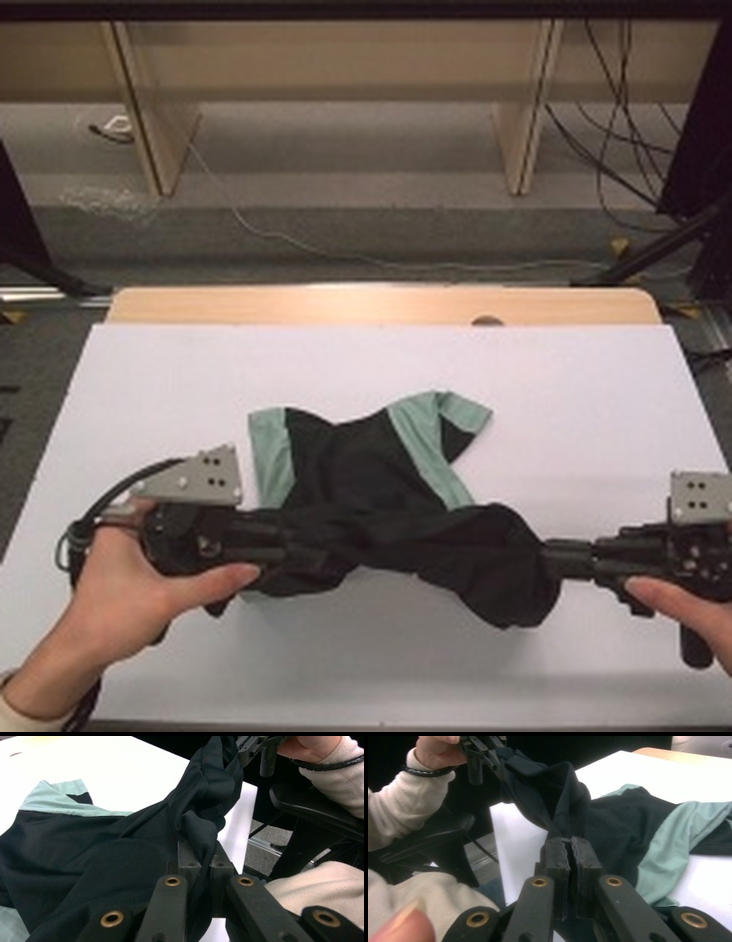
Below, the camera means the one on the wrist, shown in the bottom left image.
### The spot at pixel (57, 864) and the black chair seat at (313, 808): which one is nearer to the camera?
The spot at pixel (57, 864).

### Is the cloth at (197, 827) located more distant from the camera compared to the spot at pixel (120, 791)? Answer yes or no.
No.

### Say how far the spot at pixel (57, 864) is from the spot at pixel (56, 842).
About 4.0 centimetres.

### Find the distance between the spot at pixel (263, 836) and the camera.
About 145.3 centimetres.

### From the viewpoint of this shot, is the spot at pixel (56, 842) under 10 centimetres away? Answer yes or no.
No.

